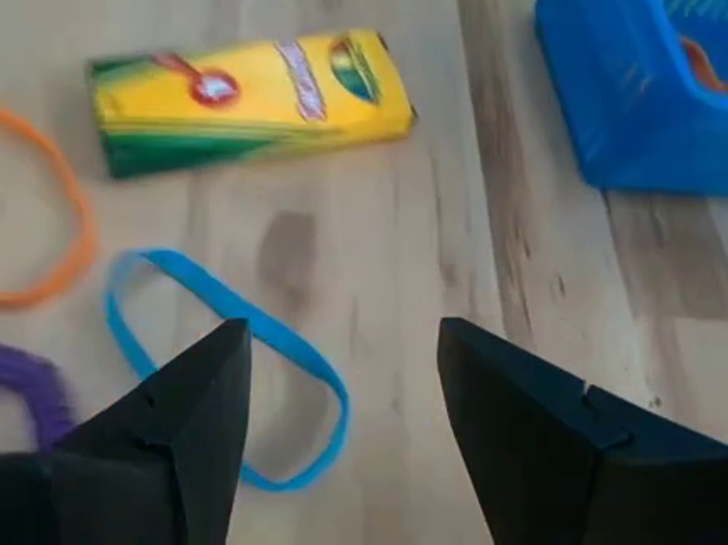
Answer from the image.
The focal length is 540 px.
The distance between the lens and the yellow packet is 166 mm.
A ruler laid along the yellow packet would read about 97 mm.
